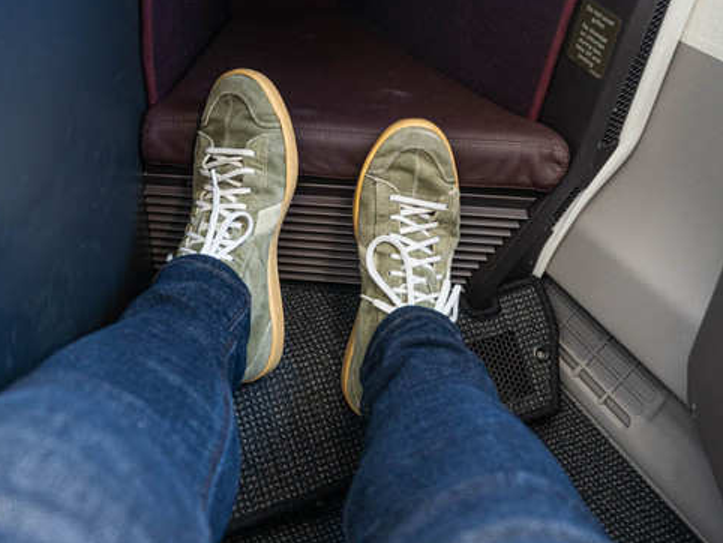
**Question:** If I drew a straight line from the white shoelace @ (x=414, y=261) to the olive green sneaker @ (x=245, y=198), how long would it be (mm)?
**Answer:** Straight line: 169 mm.

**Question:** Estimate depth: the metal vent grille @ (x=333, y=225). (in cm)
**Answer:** It's roughly 77.2 cm from the lens.

